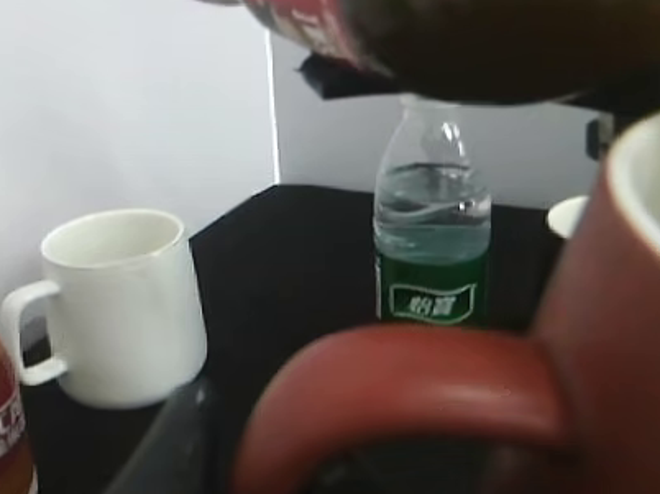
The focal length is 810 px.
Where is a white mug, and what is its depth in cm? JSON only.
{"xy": [120, 291], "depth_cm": 42.6}
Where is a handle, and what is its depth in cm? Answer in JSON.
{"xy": [33, 376], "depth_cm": 43.7}
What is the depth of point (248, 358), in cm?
48.1
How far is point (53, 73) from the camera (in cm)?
51.2
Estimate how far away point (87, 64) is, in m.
0.54
